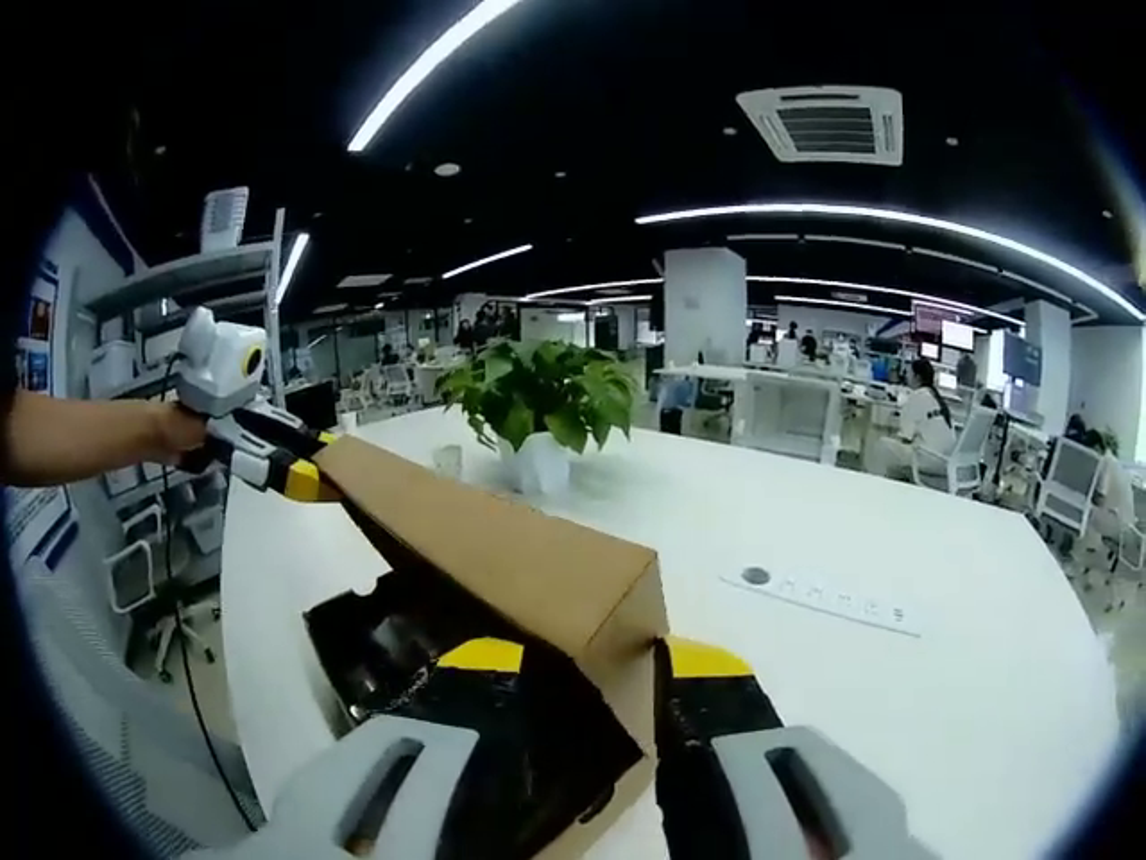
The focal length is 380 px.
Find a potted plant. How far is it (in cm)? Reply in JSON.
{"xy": [547, 395], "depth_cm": 64.9}
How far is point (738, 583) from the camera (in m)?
0.447
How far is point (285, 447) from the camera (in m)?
0.258
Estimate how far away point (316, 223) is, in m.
2.680
